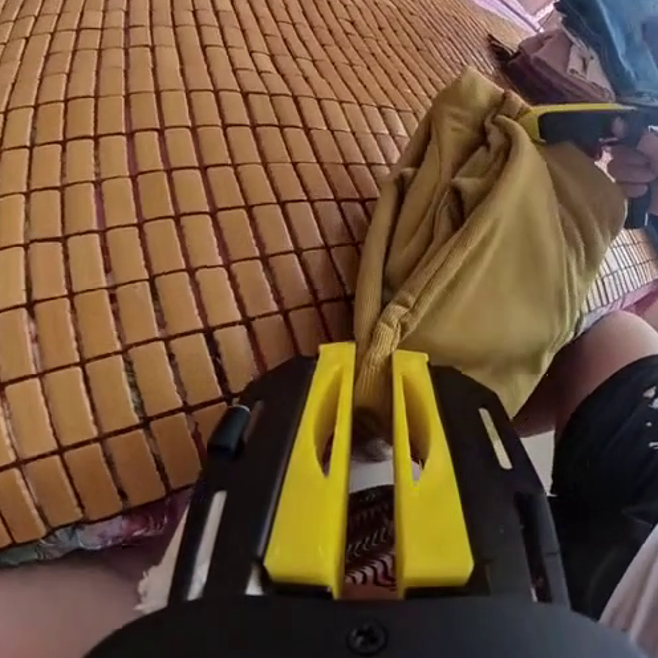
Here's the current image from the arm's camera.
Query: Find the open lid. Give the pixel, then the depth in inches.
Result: not in the image
Query: Find the distance between the orange bamboo tile mat at <72, 199> and the camera. Answer in inches.
Result: 7.7
Query: Can you tell if the point at <515, 86> is more than 50 in away from the camera?
Result: no
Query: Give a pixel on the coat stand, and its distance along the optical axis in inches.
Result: not found
Query: how far away is the point at <268, 86> from the camera in this shot
Answer in inches.
Result: 11.2
